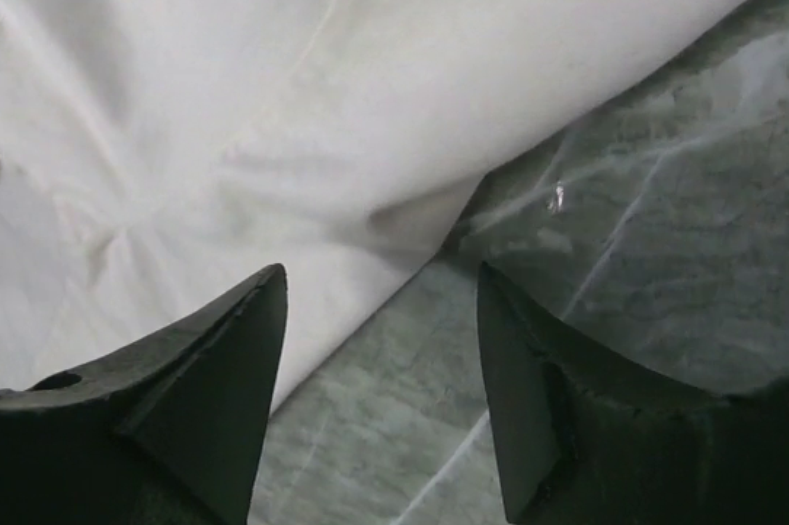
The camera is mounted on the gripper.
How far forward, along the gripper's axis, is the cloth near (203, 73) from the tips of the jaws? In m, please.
Close to 0.063 m.
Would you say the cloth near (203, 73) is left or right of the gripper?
Left, judging by the image.
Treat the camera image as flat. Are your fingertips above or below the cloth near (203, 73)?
The fingertips appear below the cloth near (203, 73) in the camera image.
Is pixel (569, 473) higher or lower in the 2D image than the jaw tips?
In the 2D image, pixel (569, 473) appears lower than the jaw tips.
